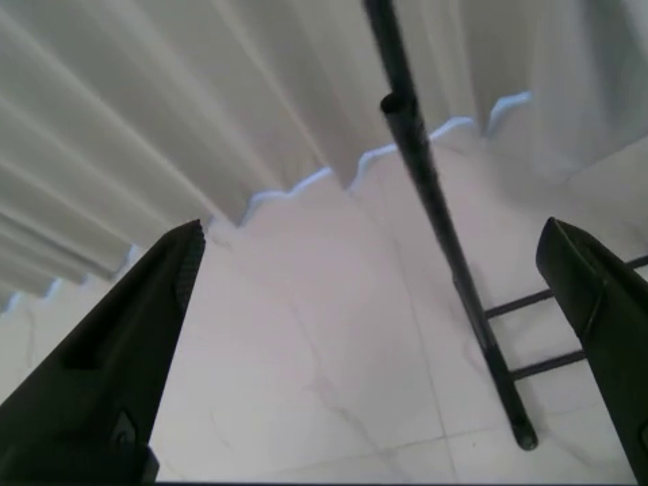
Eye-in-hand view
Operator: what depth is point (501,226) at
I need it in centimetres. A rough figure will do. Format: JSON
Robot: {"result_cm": 108}
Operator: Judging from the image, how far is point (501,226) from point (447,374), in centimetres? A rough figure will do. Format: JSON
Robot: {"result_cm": 39}
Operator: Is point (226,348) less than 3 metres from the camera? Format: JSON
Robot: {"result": true}
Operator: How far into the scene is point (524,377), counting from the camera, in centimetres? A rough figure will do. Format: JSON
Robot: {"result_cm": 89}
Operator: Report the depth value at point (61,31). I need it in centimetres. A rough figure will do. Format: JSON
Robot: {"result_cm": 91}
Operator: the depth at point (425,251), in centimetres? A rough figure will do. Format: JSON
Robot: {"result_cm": 113}
